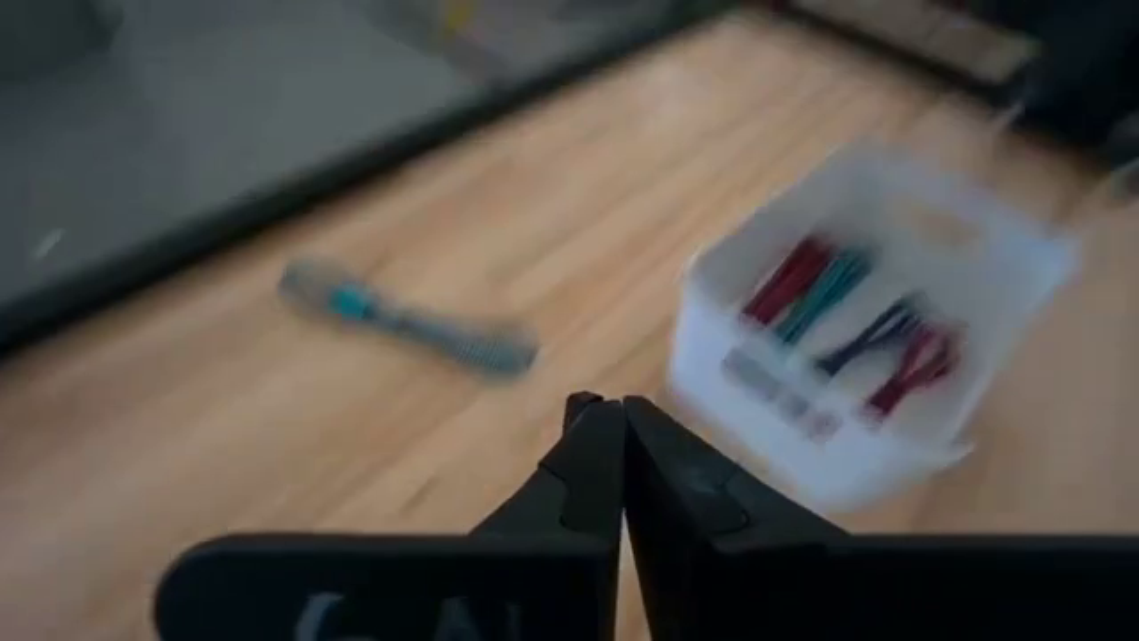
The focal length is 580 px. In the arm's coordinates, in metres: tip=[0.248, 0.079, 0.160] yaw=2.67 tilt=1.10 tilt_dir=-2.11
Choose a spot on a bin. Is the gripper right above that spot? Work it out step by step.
Bin: at (874, 348)
Going straight down, the gripper lands: below the image
Offset right in the image ≈ 0.202 m
Offset up in the image ≈ 0.176 m
Image right, in the arm's axes = (cos(yaw), sin(yaw)) = (cos(2.67), sin(2.67)) = (-0.891, 0.454)
Image up, in the arm's axes = (-sin(yaw), cos(yaw)) = (-0.454, -0.891)
Move = offset right × image right + offset up × image up = 0.202 × (-0.891, 0.454) + 0.176 × (-0.454, -0.891) = (-0.260, -0.065) m
Goal = tip + move = (0.248, 0.079) + (-0.260, -0.065) = (-0.012, 0.014) m
Length of the move = √((-0.260)² + (-0.065)²) = 0.268 m
Lined up (within 0.02 m)? 0.268 ≥ 0.02, so no
